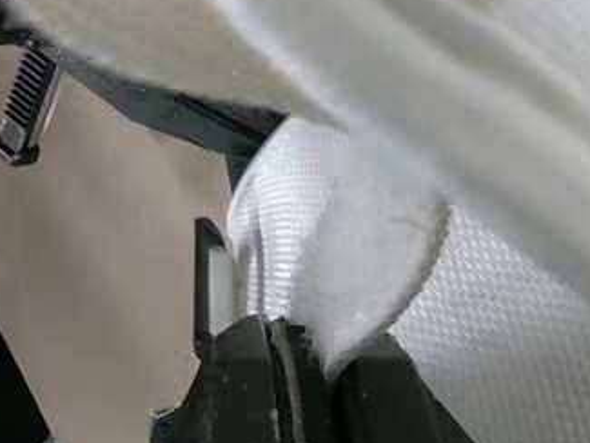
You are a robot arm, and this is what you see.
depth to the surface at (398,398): 2.7 inches
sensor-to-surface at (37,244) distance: 11.1 inches
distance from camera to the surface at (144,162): 9.7 inches
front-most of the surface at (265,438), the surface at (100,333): the surface at (265,438)
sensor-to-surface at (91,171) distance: 10.4 inches
